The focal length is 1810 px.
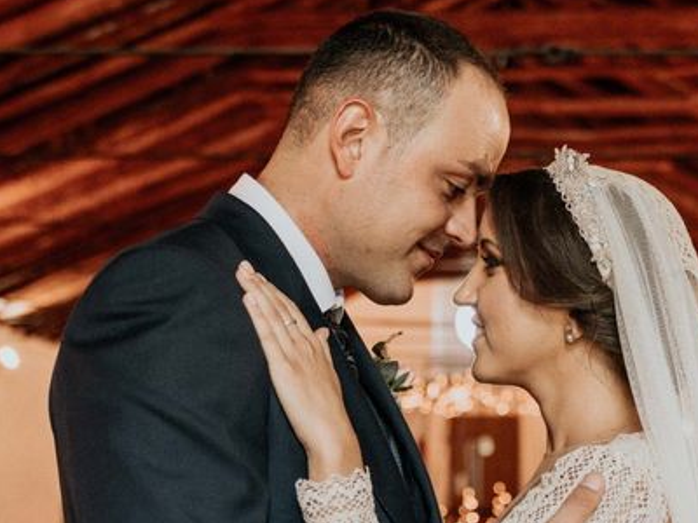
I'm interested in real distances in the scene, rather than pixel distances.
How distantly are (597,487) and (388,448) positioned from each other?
1.23 feet

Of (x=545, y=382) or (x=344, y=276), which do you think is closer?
(x=344, y=276)

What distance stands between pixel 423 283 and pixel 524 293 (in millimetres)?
21769

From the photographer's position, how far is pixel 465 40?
91.1 inches

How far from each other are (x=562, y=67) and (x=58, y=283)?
24.1ft

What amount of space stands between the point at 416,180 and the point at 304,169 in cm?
14

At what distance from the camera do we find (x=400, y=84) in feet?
7.41

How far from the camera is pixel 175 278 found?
6.70 feet

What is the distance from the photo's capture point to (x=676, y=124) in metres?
15.9

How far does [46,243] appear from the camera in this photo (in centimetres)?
1705

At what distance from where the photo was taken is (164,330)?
2.00 meters

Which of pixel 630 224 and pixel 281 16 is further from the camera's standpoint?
pixel 281 16

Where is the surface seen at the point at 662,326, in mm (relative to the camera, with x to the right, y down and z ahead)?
(502, 105, 2879)

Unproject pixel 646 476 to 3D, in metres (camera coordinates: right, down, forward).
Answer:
(0.44, 0.32, 2.67)

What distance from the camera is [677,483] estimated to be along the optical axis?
2655mm

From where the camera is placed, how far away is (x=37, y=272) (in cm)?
1803

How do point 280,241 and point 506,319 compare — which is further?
point 506,319

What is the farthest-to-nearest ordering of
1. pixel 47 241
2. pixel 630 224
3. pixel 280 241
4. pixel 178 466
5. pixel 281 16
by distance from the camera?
1. pixel 47 241
2. pixel 281 16
3. pixel 630 224
4. pixel 280 241
5. pixel 178 466

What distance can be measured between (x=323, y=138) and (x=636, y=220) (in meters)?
0.82

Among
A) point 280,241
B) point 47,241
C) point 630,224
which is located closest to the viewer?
point 280,241

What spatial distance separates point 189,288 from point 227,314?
0.18ft

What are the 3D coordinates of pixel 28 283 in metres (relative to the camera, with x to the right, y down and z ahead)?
(-3.20, 0.21, 18.31)

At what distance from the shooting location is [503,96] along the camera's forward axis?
238 centimetres
